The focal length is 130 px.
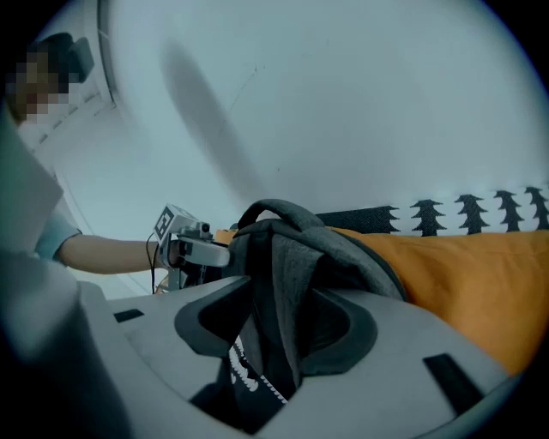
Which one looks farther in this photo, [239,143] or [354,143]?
[239,143]

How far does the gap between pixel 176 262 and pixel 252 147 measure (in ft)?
0.91

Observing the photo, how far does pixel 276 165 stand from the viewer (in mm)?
276

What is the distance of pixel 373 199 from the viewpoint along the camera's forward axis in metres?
0.20

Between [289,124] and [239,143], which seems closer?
[289,124]

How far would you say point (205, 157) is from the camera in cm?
42.0

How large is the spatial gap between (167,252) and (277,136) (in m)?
0.27

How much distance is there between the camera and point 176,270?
6.69 inches

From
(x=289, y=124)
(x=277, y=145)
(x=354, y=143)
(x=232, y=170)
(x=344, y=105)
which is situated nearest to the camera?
(x=344, y=105)

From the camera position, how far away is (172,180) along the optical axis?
32.81 inches

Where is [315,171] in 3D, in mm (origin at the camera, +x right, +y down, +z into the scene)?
(76, -85, 235)

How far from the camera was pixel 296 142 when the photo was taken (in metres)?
0.21

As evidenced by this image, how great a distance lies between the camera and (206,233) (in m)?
0.24

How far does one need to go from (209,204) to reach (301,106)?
2.353 feet

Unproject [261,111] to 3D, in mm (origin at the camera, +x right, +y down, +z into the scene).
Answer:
(-26, -196, 203)

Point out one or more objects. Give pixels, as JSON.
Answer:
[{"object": "backpack", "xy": [292, 241]}]

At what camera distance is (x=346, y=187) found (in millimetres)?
219

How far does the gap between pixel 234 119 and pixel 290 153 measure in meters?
0.15
